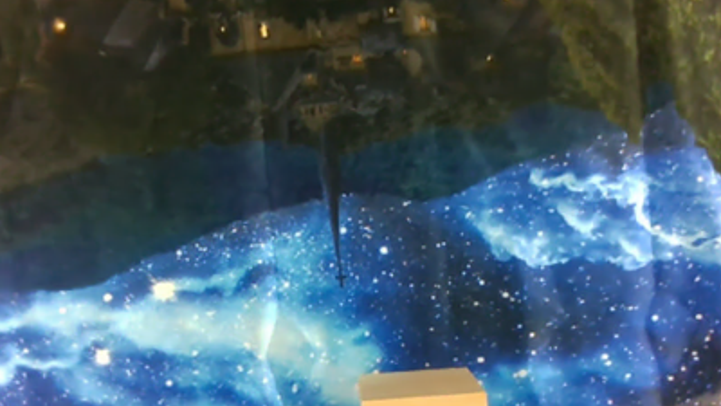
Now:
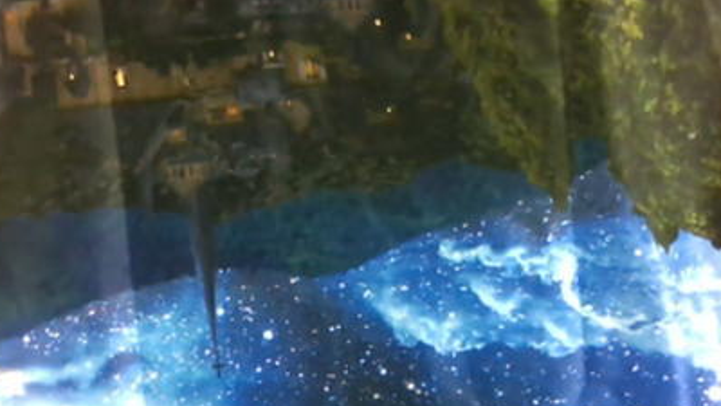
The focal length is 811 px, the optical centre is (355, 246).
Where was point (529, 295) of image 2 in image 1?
[606, 216]
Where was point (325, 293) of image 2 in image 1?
[432, 214]
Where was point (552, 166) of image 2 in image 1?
[627, 106]
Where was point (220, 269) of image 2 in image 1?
[344, 194]
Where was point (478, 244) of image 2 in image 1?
[564, 172]
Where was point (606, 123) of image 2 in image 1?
[672, 70]
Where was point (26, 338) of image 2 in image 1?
[178, 252]
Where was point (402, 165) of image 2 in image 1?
[500, 104]
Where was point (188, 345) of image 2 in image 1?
[315, 259]
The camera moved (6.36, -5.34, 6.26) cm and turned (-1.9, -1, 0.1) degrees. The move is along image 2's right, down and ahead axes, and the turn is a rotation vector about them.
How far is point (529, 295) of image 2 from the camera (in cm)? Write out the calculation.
Same point in image 1: (606, 216)
Lens distortion: small
Without the rotation = (606, 216) rotated by (1.9, 1, -0.1) degrees = (622, 188)
Shift in y = 188 − 295 = -107 px
Pixels from centre = 188 − 246 = -58 px
Depth = (focal length × move down − pixels from centre × move ahead) ÷ shift = (811 × (-5.34) − (-58) × 6.26) ÷ (-107) = (-4330.74 − (-363.08)) ÷ (-107) = -3967.66 ÷ (-107) = 37.1 cm
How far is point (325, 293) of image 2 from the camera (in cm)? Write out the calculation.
Same point in image 1: (432, 214)
Lens distortion: small
Without the rotation = (432, 214) rotated by (1.9, 1, -0.1) degrees = (446, 187)
Shift in x = 446 − 325 = 121 px
Pixels from centre = 446 − 355 = 91 px
Depth = (focal length × move right − pixels from centre × move ahead) ÷ shift = (811 × 6.36 − 91 × 6.26) ÷ 121 = (5157.96 − 569.66) ÷ 121 = 4588.3 ÷ 121 = 37.9 cm
